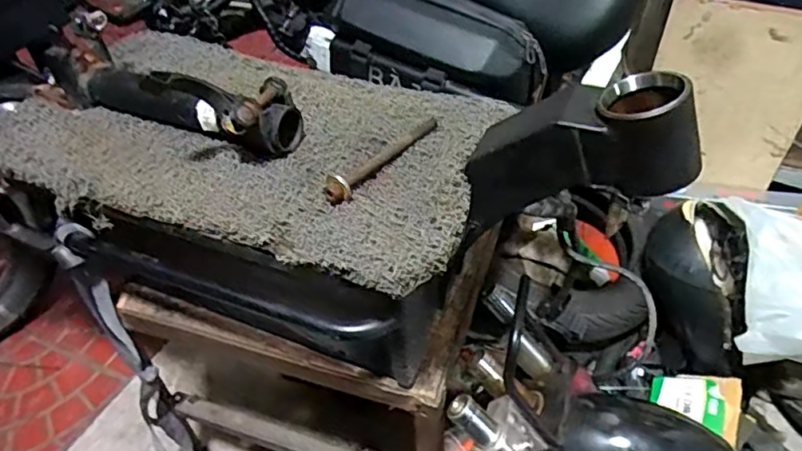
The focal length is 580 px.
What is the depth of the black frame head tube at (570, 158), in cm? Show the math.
Opposite edges: (466, 171), (698, 124)
Physical size ≈ 15.0 cm
Size in pixels = √((698 - 466)² + (171 - 124)²) = 237 px
Distance from the camera = focal length × physical size / size in pixels = 580 × 15.0 / 237 = 36.7 cm
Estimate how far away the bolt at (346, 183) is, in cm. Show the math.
Opposite edges: (323, 190), (437, 126)
Physical size ≈ 9.8 cm
Size in pixels = √((437 - 323)² + (190 - 126)²) = 131 px
Distance from the camera = focal length × physical size / size in pixels = 580 × 9.8 / 131 = 43.4 cm
